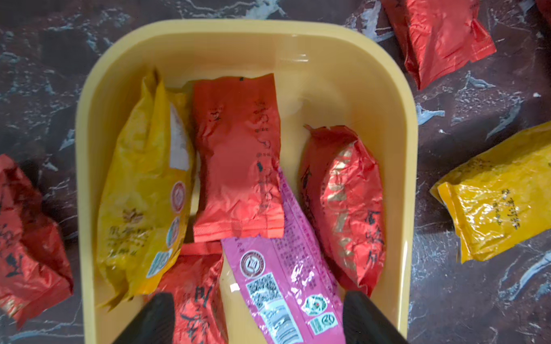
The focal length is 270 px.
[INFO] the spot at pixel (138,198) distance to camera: 12.8 cm
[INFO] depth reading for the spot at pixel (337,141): 15.8 cm
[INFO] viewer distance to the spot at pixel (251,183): 15.7 cm
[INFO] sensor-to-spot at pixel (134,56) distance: 12.2 cm
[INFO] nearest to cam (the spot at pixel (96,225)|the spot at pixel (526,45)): the spot at pixel (96,225)
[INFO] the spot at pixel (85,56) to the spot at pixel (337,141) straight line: 17.7 cm
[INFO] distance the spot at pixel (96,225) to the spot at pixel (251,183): 8.1 cm
